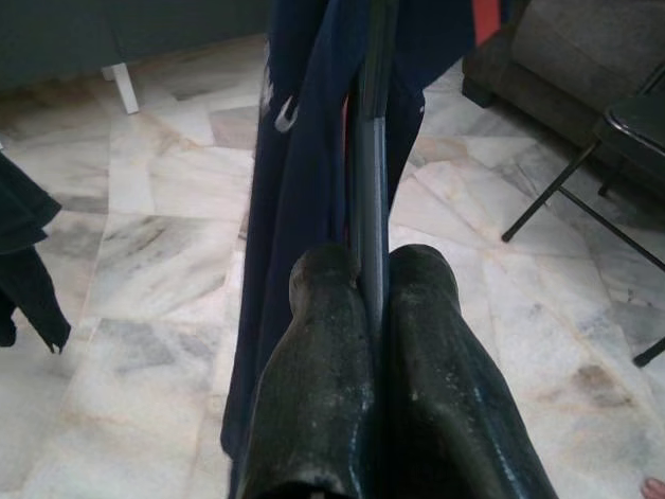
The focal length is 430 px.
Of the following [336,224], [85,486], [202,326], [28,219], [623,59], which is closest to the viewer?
[336,224]

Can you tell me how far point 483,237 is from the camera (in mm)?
1101

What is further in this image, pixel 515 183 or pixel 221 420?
pixel 515 183

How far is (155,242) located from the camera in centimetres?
100.7

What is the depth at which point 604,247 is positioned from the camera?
1118mm

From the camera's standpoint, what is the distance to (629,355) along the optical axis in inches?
36.21

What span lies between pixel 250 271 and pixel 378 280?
9.0cm

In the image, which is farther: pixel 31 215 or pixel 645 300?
pixel 645 300

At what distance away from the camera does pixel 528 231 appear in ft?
3.70

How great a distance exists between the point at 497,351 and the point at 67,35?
4.037 ft

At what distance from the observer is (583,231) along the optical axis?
45.23 inches

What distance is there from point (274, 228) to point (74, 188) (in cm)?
117.5

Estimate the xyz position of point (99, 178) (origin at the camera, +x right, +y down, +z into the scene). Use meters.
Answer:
(-0.624, -0.189, 1.133)

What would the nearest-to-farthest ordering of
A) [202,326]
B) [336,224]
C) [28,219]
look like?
1. [336,224]
2. [28,219]
3. [202,326]

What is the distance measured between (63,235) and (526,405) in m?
1.09

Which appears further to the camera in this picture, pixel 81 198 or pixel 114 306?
pixel 81 198

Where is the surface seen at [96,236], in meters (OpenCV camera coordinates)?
(-0.559, -0.030, 1.005)

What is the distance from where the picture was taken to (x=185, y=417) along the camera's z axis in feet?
2.49

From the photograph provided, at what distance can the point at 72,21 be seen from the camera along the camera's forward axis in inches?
39.51

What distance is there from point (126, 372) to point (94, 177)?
59.4 cm

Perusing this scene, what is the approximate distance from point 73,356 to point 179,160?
60.3cm

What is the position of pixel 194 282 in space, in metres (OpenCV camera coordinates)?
(-0.306, 0.074, 0.942)

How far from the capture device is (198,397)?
0.78 meters
